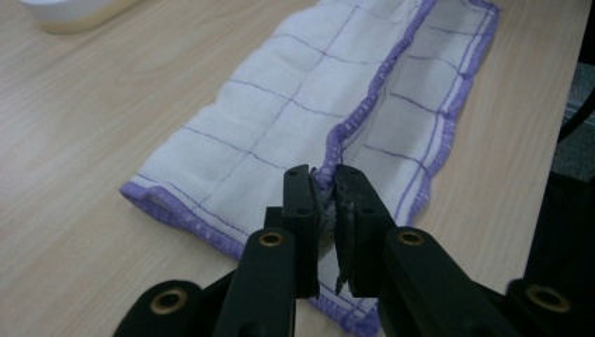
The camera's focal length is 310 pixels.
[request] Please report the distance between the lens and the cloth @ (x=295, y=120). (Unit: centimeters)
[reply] Close to 18.1 cm.
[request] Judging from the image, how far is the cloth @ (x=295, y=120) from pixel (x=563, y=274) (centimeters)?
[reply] Around 22.4 cm, point to point.
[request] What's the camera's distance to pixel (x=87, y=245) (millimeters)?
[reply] It's 145 mm away.
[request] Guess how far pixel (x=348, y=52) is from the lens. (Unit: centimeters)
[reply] Approximately 21.1 cm.
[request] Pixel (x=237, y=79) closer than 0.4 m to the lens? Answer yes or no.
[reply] Yes.
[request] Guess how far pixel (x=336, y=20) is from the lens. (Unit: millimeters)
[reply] Estimated at 233 mm.
